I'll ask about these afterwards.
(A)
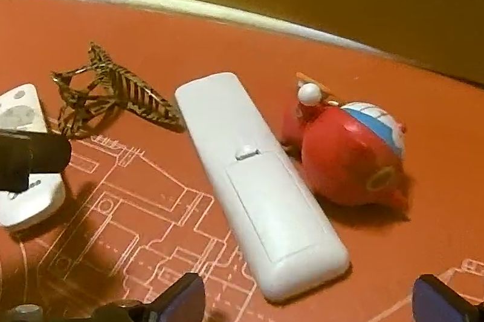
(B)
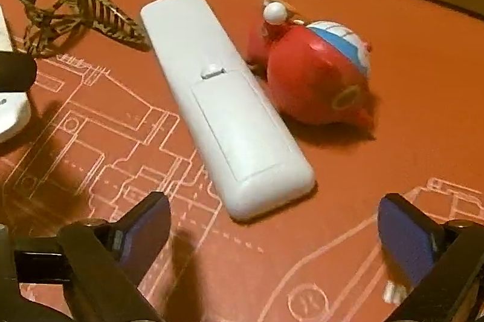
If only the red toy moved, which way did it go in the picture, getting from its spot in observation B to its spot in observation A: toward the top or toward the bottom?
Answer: toward the bottom
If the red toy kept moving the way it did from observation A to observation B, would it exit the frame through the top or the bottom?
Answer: the top
